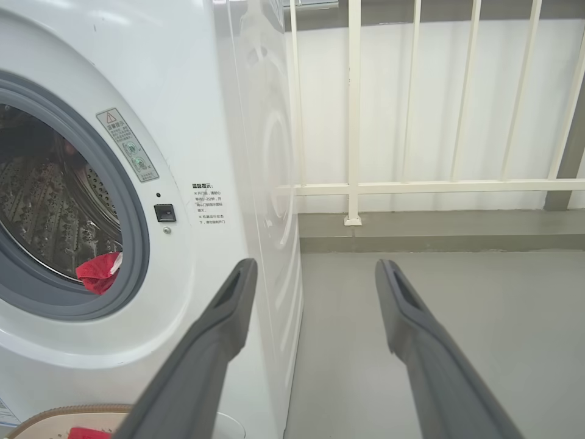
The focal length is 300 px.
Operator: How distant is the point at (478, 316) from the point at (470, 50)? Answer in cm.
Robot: 95.8
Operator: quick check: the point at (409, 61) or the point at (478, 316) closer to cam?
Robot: point at (478, 316)
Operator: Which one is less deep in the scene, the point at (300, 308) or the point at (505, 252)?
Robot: point at (300, 308)
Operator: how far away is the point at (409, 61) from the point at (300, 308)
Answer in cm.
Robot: 104.1
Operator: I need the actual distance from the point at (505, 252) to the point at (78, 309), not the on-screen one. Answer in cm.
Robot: 140.4
